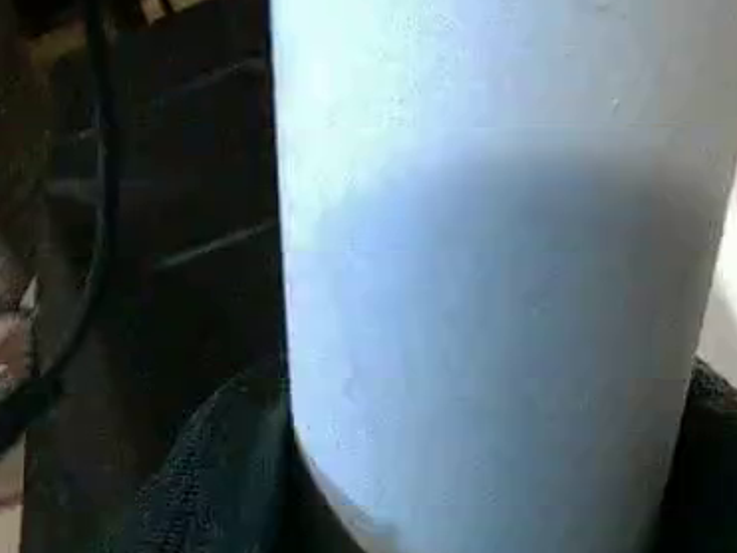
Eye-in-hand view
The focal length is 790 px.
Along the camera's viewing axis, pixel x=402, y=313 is 7 centimeters out.
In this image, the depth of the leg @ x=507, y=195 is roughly 6 centimeters.
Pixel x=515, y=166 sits 6 centimeters from the camera.
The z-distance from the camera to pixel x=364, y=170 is 6 centimeters.
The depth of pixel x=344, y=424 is 7 centimeters.
